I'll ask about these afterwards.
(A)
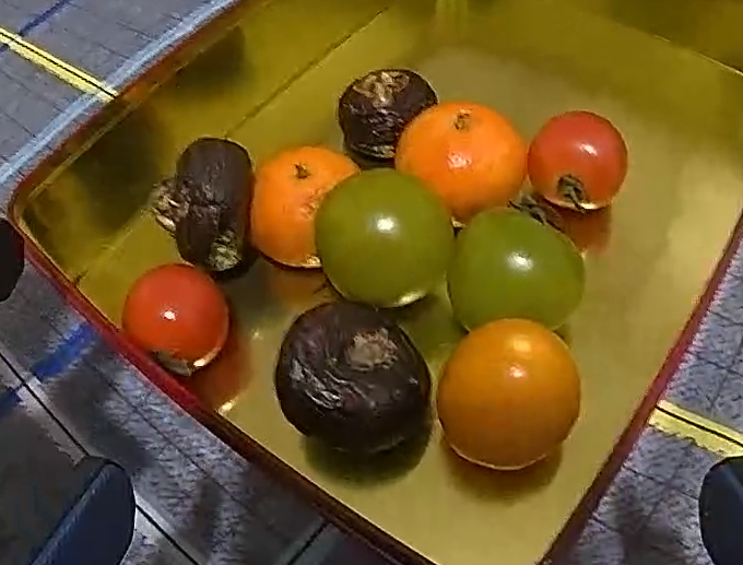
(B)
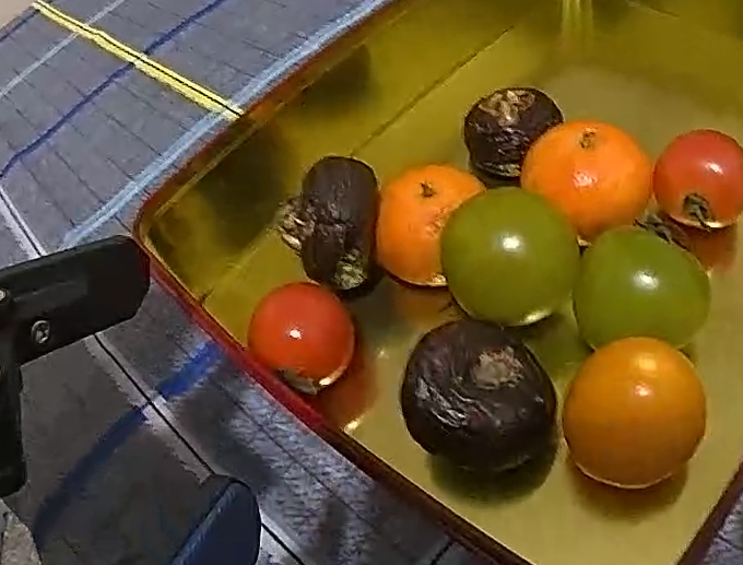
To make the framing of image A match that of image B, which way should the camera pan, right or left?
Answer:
left
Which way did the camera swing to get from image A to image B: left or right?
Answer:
left
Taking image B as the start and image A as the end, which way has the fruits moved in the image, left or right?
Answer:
left
